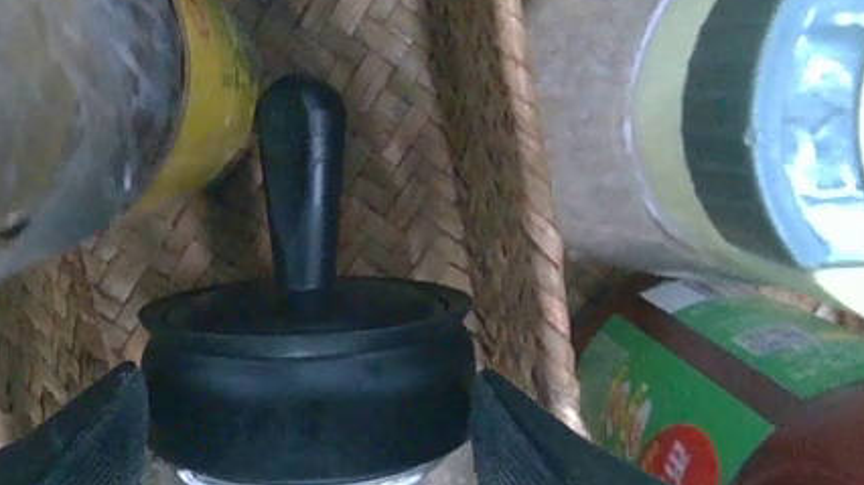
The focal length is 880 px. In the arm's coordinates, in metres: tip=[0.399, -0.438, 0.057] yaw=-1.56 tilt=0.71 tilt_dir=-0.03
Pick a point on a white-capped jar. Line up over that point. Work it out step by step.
White-capped jar: pixel (854, 120)
Going straight down, the gripper lands at: (311, 380)
Offset right in the picture ≈ 0.051 m
Offset up in the picture ≈ 0.043 m
Picture right, in the arm's axes = (cos(yaw), sin(yaw)) = (cos(-1.56), sin(-1.56)) = (0.011, -1.000)
Picture up, in the arm's axes = (-sin(yaw), cos(yaw)) = (1.000, 0.011)
Move = offset right · picture right + offset up · picture up = 0.051 · (0.011, -1.000) + 0.043 · (1.000, 0.011) = (0.044, -0.051) m
Target = tip + move = (0.399, -0.438) + (0.044, -0.051) = (0.443, -0.489) m
Length of the move = √(0.044² + (-0.051)²) = 0.067 m
Already lined up (within 0.02 m)? 0.067 ≥ 0.02, so no
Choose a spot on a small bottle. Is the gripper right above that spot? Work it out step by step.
Small bottle: pixel (802, 425)
Going straight down, the gripper lands at: (311, 380)
Offset right in the picture ≈ 0.068 m
Offset up in the picture ≈ 0.002 m
Picture right, in the arm's axes = (cos(yaw), sin(yaw)) = (cos(-1.56), sin(-1.56)) = (0.011, -1.000)
Picture up, in the arm's axes = (-sin(yaw), cos(yaw)) = (1.000, 0.011)
Move = offset right · picture right + offset up · picture up = 0.068 · (0.011, -1.000) + 0.002 · (1.000, 0.011) = (0.003, -0.068) m
Target = tip + move = (0.399, -0.438) + (0.003, -0.068) = (0.402, -0.506) m
Length of the move = √(0.003² + (-0.068)²) = 0.068 m
Lined up (within 0.02 m)? 0.068 ≥ 0.02, so no
